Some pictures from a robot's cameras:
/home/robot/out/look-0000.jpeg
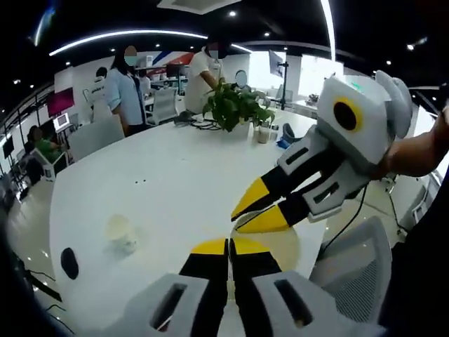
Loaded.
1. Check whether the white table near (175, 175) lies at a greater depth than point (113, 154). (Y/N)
N
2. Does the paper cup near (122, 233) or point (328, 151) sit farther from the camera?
The paper cup near (122, 233), it's more distant.
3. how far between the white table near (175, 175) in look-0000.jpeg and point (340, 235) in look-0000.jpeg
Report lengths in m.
About 0.568 m apart.
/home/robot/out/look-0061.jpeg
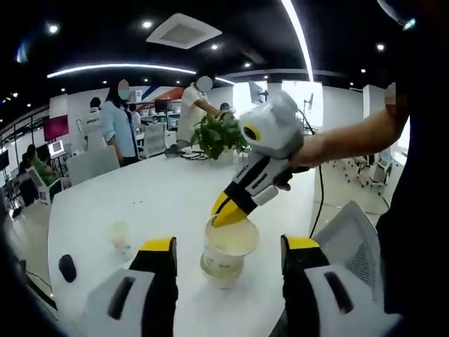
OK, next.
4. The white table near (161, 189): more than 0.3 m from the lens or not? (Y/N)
Y
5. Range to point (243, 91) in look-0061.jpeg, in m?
I'd estimate 5.525 m.
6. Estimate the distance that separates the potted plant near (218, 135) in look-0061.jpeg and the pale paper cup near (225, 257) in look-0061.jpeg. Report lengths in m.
Around 0.720 m, point to point.
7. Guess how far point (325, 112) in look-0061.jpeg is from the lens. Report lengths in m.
I'd say 4.176 m.
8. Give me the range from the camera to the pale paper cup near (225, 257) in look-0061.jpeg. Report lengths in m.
The pale paper cup near (225, 257) in look-0061.jpeg sits about 0.166 m away.
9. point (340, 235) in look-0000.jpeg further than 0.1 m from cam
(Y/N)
Y
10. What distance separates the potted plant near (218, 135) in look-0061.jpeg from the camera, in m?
Roughly 0.818 m.
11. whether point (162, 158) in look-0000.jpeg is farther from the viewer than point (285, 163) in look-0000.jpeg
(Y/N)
Y
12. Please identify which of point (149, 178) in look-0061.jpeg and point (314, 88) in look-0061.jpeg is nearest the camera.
Point (149, 178) in look-0061.jpeg, I think.
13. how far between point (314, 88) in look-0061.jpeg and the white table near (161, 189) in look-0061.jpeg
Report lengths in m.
roughly 5.809 m
